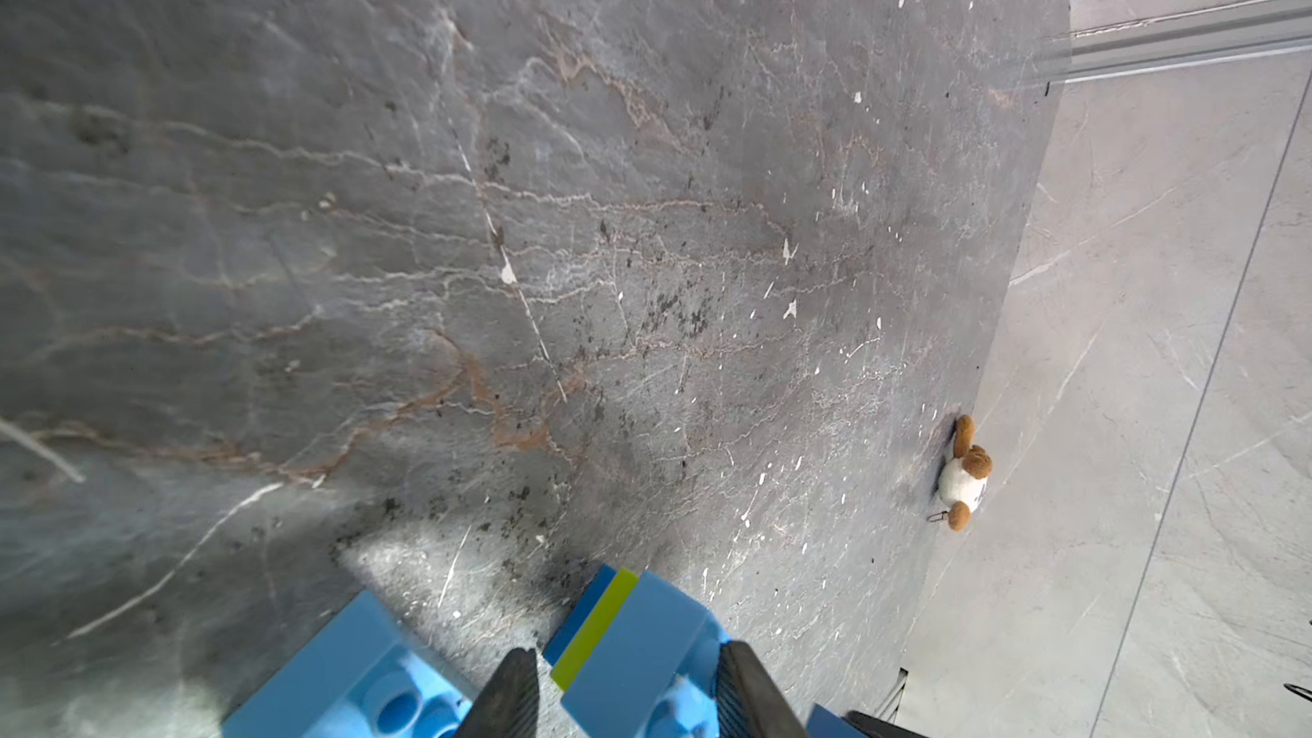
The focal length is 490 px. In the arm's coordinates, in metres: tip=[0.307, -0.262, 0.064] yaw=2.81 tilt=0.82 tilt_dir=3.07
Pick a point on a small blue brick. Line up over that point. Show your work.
Small blue brick: at (641, 696)
Where the gripper would land: (493, 571)
Gap right in the image ≈ 0.005 m
Gap up in the image ≈ -0.009 m
Image right, in the arm's axes = (cos(yaw), sin(yaw)) = (cos(2.81), sin(2.81)) = (-0.946, 0.326)
Image up, in the arm's axes = (-sin(yaw), cos(yaw)) = (-0.326, -0.946)
Move = gap right × image right + gap up × image up = 0.005 × (-0.946, 0.326) + (-0.009) × (-0.326, -0.946) = (-0.002, 0.010) m
Goal = tip + move = (0.307, -0.262) + (-0.002, 0.010) = (0.305, -0.252) m
Distance to move = √((-0.002)² + 0.010²) = 0.010 m
Lined up before moving (within 0.02 m)? 0.010 < 0.02, so yes
